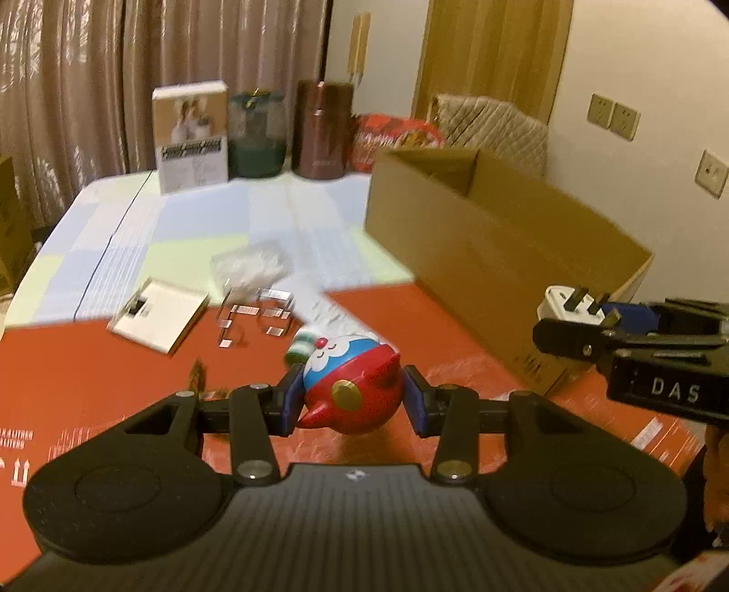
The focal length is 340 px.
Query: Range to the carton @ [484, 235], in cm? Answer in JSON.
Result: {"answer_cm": 30.2}
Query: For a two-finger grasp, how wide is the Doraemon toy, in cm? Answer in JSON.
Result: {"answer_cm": 4.0}
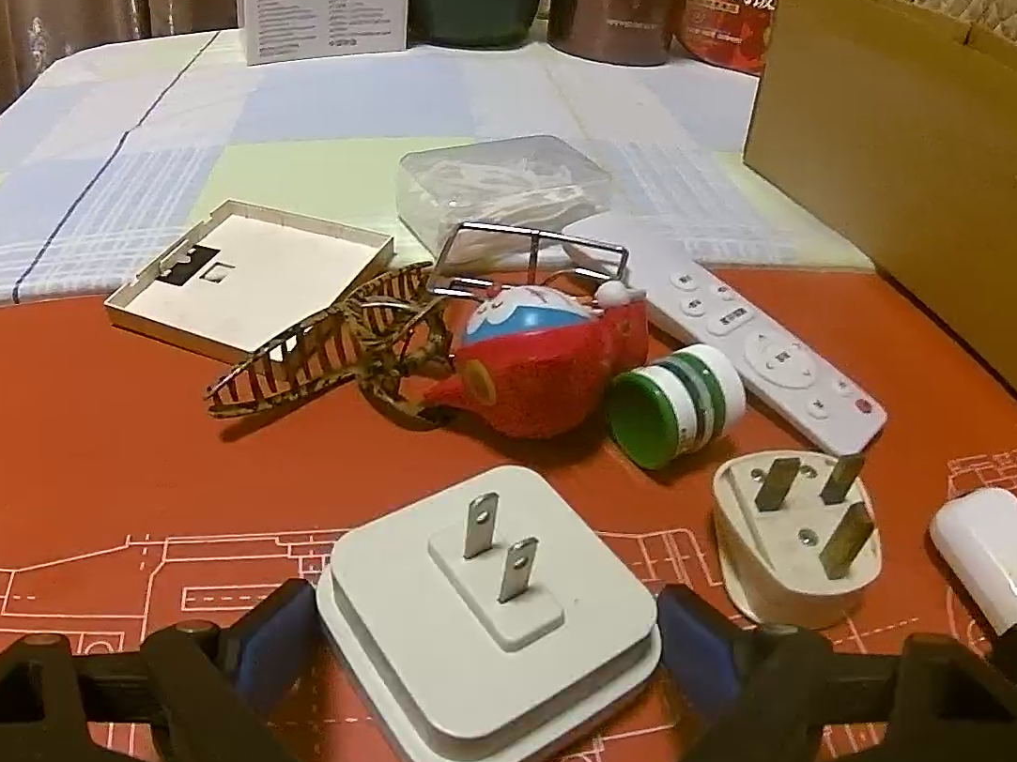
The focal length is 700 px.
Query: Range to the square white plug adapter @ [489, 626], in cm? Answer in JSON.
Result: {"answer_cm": 12.8}
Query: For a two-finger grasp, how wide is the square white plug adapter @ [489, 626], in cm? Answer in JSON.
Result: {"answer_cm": 5.7}
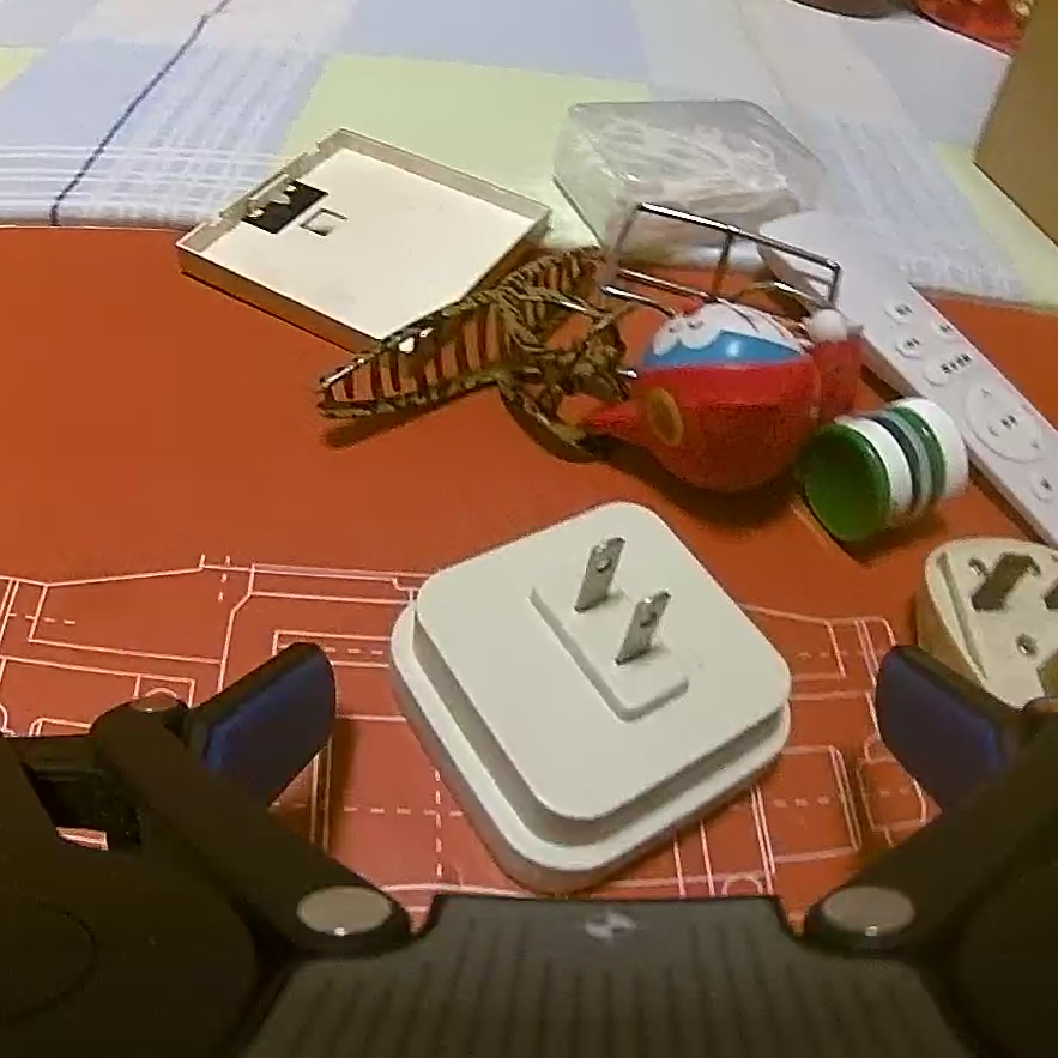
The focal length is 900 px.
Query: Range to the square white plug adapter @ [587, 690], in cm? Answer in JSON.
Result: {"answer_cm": 15.0}
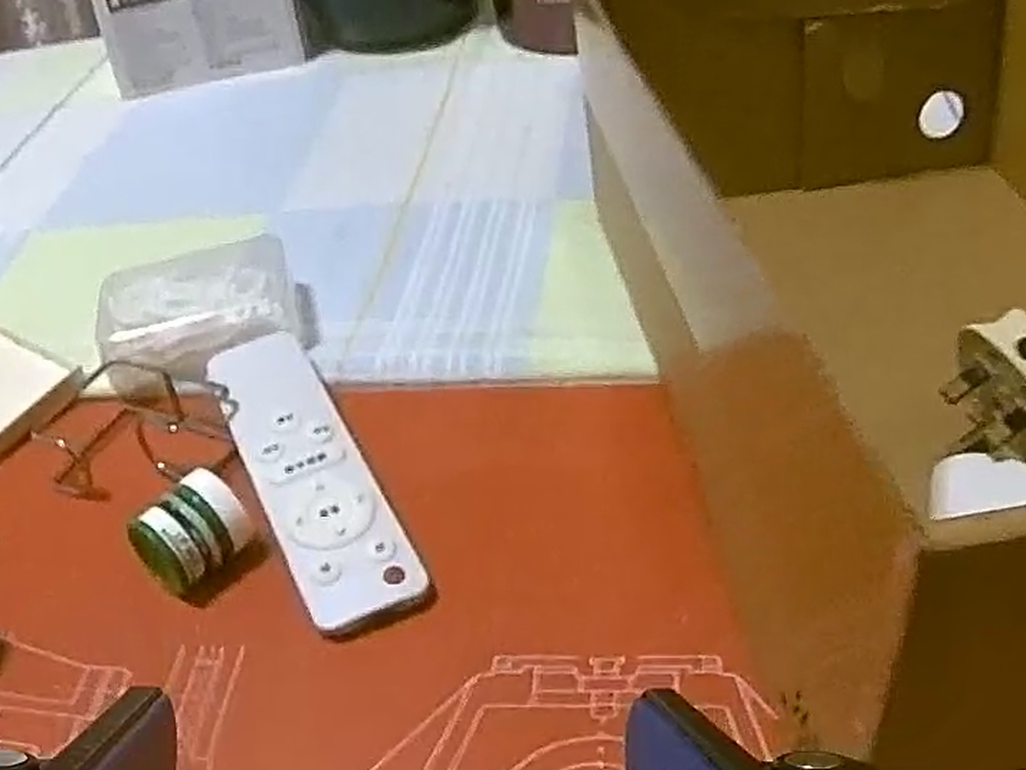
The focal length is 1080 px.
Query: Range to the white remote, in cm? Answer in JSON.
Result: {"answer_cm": 35.8}
